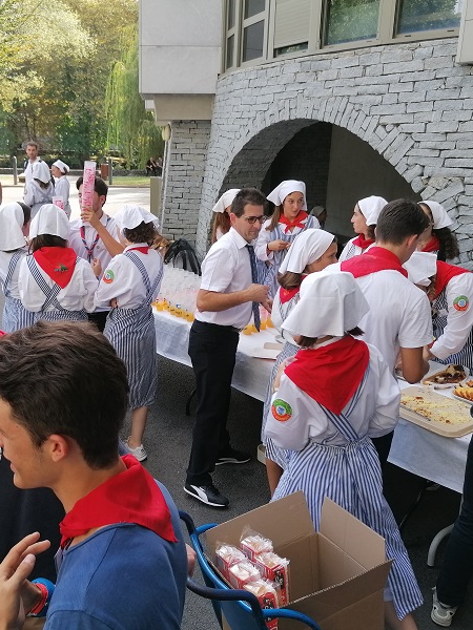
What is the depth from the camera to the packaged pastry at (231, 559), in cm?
203.3
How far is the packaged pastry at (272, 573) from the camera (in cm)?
200.2
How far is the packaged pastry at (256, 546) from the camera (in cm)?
208.6
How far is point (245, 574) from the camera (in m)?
1.966
